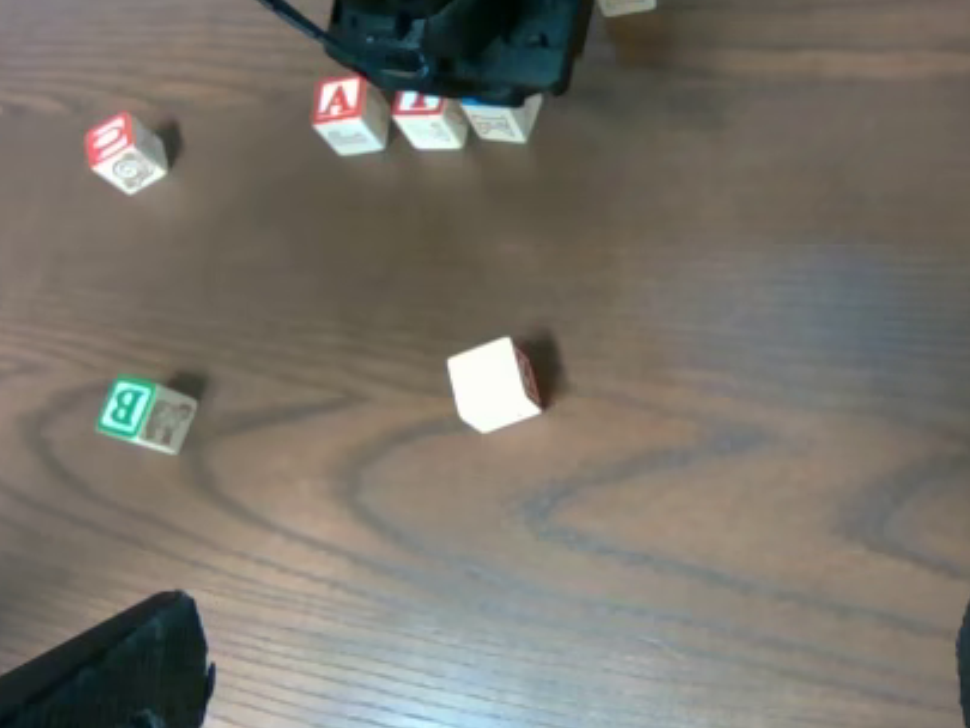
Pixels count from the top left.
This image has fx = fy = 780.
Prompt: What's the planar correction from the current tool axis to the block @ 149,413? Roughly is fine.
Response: Shift 21cm to the left and 11cm down.

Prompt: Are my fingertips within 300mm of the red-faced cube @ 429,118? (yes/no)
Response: no

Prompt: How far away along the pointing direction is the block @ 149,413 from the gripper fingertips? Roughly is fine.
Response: 27cm.

